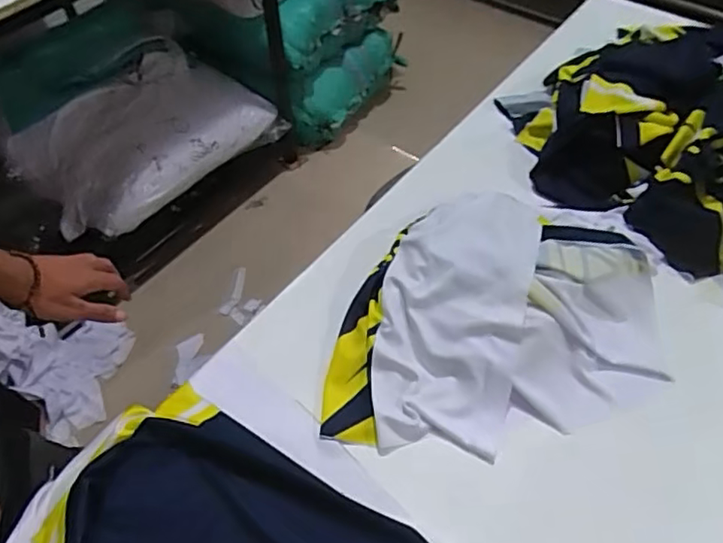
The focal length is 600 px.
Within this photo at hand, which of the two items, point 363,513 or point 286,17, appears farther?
point 286,17

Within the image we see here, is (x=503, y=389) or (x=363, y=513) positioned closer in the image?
(x=363, y=513)

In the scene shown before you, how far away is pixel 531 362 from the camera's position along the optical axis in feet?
2.01

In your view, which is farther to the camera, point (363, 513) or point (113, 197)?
point (113, 197)

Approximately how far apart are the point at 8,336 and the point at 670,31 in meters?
1.56

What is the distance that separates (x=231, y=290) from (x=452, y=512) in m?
1.20

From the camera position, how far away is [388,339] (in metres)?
0.64

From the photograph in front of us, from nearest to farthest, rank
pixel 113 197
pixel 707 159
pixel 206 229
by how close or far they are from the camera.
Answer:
1. pixel 707 159
2. pixel 113 197
3. pixel 206 229

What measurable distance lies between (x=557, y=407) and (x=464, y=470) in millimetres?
112

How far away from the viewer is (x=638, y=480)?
1.916 ft

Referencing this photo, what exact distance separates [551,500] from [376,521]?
17.8cm

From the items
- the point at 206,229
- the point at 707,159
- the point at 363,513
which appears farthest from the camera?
the point at 206,229

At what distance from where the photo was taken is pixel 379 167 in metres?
2.00

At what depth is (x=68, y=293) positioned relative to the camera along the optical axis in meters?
0.66

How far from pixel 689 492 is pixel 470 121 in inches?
22.24

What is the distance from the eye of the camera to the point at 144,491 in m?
0.56

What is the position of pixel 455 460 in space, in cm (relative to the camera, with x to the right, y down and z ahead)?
(9.2, 18.6, 59.1)

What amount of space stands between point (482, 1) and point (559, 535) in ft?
8.47

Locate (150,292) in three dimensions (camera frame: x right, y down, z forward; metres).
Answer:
(-0.597, 0.059, 1.704)

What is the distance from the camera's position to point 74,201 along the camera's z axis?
1.74 m

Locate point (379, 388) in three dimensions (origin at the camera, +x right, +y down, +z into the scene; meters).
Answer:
(0.018, 0.119, 0.614)

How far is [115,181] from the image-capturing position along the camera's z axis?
1.75 meters

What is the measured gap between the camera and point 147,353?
1608 millimetres
